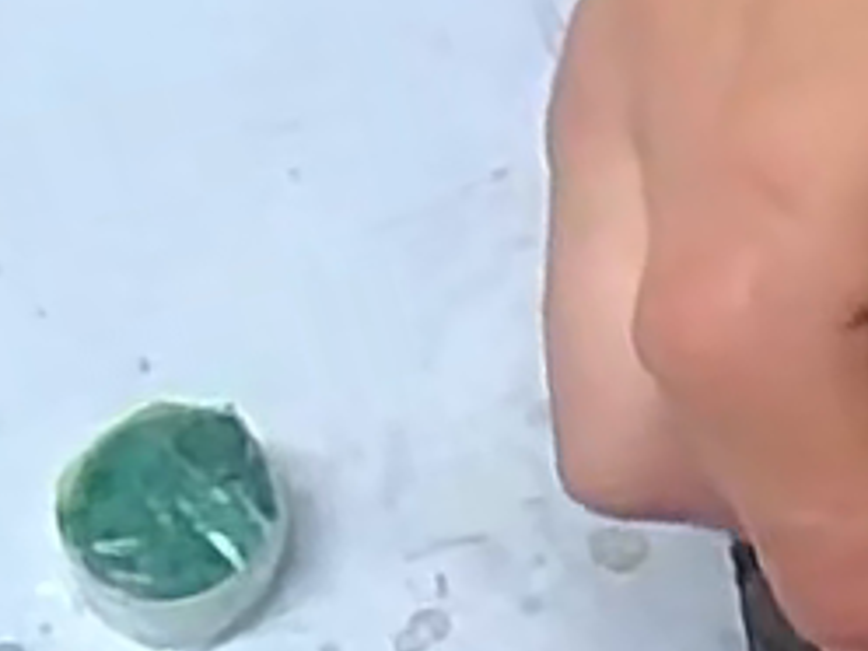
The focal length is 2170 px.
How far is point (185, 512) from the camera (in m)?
0.32
